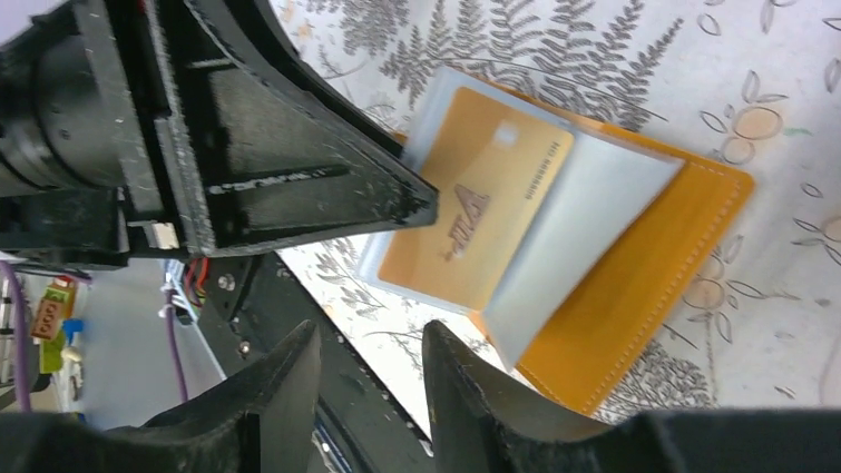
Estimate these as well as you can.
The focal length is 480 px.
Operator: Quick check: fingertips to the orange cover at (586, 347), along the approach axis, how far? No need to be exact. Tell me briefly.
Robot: 2 cm along the approach axis.
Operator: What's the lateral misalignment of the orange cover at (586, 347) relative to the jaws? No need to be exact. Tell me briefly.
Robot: My estimate is 9 cm to the right.
